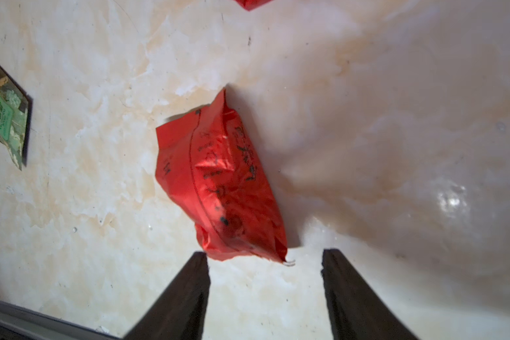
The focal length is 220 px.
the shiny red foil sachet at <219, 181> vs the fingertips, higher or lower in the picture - higher
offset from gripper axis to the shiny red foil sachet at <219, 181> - 20 mm to the left / 29 mm up
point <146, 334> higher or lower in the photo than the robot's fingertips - lower
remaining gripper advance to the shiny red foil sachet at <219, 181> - 19 mm
